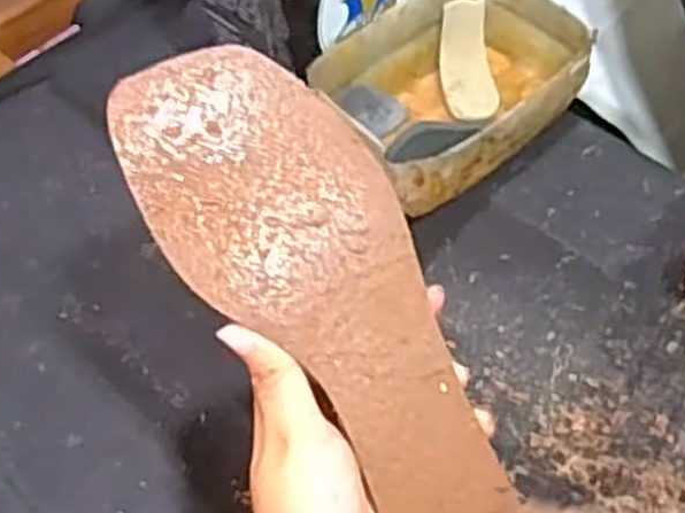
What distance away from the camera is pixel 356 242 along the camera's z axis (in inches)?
13.72

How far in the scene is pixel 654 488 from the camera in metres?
0.52

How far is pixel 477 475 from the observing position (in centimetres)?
34.6

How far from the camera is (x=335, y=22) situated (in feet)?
2.00

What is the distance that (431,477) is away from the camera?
34.3cm

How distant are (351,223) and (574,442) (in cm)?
26.3

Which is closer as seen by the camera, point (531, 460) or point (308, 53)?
point (531, 460)

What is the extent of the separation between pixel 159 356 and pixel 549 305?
0.25 m

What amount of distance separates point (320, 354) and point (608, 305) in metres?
0.30

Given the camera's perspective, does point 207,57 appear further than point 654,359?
No

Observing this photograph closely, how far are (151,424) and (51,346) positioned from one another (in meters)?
0.09

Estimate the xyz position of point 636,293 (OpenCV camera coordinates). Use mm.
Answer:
(183, 23, 575)

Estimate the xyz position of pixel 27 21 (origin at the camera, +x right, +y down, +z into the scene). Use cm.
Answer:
(-26.9, -20.1, 78.0)

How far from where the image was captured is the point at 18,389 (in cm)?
56.4

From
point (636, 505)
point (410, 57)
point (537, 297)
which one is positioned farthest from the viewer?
point (410, 57)

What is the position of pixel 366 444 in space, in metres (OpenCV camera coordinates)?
(0.009, 0.070, 0.341)

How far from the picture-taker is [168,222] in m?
0.34

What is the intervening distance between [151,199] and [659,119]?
668 millimetres

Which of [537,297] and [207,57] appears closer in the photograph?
[207,57]

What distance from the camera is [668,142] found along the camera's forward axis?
0.88m

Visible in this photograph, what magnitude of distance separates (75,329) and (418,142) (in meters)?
0.25

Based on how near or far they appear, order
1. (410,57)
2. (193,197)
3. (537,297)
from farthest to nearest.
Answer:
1. (410,57)
2. (537,297)
3. (193,197)

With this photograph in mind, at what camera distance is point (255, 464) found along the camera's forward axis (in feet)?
1.09
